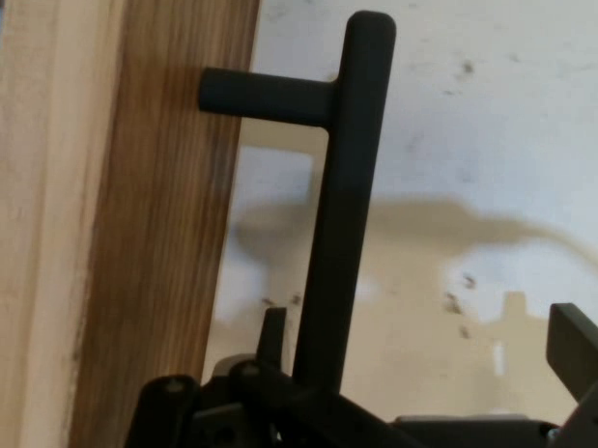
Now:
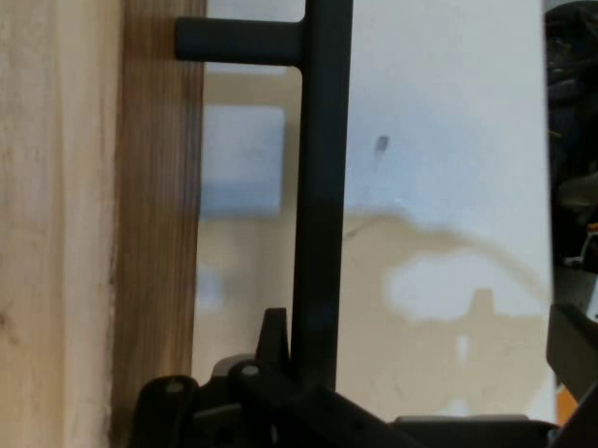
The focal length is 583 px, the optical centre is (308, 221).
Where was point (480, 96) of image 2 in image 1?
out of view
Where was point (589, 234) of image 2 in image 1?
out of view
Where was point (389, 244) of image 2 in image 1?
out of view
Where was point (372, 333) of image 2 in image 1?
out of view
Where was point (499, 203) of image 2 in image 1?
out of view
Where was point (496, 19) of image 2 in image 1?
out of view
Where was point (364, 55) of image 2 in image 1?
out of view
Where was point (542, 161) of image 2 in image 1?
out of view
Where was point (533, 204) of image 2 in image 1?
out of view
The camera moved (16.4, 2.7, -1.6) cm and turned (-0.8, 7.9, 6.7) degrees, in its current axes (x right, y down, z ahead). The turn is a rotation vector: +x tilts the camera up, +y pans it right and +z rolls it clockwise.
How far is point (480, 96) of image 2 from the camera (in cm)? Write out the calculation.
Same point in image 1: out of view, so can't triangulate
Depth ≈ 25.3 cm
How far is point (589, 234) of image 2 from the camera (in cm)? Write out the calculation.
Same point in image 1: out of view, so can't triangulate
Depth ≈ 57.7 cm
